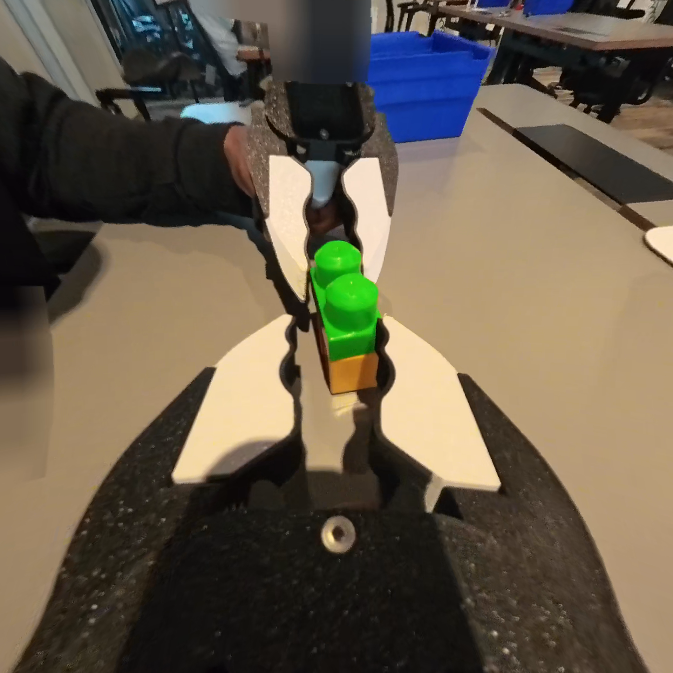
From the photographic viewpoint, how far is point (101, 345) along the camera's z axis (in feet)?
0.719

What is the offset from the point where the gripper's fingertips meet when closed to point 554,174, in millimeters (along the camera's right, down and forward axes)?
(290, -205, 232)

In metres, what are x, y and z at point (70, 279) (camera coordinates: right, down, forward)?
(-0.253, -0.054, 0.268)

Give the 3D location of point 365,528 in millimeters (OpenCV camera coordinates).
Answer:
(5, 33, 49)

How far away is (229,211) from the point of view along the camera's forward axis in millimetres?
313

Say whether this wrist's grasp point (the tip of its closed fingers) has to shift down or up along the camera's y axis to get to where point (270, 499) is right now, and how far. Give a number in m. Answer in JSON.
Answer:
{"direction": "down", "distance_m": 0.043}

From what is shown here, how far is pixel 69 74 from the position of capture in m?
2.158

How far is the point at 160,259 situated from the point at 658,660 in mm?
410

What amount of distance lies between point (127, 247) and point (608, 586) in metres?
0.388

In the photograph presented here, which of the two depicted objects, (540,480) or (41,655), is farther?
(540,480)

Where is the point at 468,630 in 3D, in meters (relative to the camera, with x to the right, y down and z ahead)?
(0.018, 0.041, 0.039)

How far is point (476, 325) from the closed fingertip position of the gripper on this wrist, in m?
0.138

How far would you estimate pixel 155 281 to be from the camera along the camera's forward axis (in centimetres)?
26.4

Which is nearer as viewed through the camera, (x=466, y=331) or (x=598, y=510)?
(x=598, y=510)

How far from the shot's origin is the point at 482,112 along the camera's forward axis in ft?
1.811

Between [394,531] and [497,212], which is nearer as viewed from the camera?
[394,531]

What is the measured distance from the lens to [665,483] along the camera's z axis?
0.154m

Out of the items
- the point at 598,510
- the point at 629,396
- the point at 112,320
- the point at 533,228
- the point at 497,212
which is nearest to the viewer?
the point at 598,510

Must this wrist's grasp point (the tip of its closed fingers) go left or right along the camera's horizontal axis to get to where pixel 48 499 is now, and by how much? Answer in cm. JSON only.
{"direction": "left", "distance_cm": 15.7}

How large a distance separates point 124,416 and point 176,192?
9.45 inches

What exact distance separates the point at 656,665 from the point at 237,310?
0.957 ft

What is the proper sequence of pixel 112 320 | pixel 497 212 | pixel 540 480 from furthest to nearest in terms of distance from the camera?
pixel 497 212 → pixel 112 320 → pixel 540 480

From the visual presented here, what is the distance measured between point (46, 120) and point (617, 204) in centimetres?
62.4

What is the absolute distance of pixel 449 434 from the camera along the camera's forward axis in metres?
0.070

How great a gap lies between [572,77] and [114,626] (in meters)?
3.169

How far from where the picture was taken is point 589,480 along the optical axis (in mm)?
155

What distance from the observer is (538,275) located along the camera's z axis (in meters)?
0.257
